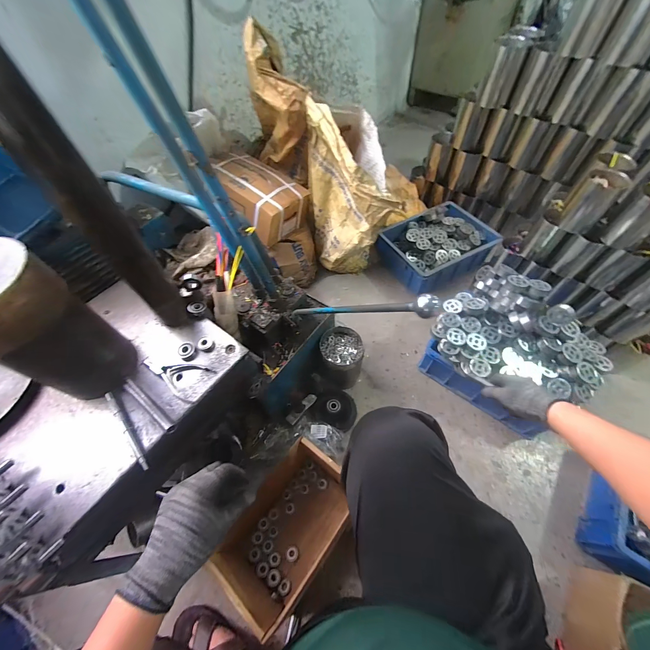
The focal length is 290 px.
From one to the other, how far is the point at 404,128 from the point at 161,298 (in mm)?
2390

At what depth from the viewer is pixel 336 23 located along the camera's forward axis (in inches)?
53.95

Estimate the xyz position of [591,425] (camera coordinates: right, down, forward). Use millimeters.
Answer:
(392, 148, 425)

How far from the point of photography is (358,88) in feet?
5.680

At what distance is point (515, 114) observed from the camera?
3.432 feet

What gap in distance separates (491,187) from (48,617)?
199.7 centimetres

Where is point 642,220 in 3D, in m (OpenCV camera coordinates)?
(0.790, -0.261, 0.719)

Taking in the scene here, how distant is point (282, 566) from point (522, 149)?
5.110ft

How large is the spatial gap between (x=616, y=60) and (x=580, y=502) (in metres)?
1.235

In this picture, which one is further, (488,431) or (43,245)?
(488,431)

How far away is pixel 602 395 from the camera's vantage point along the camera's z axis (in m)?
1.039

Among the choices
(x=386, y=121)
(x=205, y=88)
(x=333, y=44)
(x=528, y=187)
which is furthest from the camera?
(x=386, y=121)

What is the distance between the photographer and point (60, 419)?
50.3 centimetres

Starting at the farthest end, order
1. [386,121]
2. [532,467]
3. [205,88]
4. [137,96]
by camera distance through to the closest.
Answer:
[386,121] > [205,88] > [532,467] > [137,96]

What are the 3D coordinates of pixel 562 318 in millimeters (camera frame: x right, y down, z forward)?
(595, -15, 723)

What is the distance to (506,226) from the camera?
4.227 ft

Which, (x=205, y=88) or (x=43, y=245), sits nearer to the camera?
(x=43, y=245)

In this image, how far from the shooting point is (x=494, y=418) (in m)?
0.909

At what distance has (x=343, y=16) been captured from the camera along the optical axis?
1382 millimetres

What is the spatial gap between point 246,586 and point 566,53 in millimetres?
1689

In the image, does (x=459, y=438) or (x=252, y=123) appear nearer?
(x=459, y=438)

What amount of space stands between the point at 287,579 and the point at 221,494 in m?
0.491

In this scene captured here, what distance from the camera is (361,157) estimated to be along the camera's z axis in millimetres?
1007
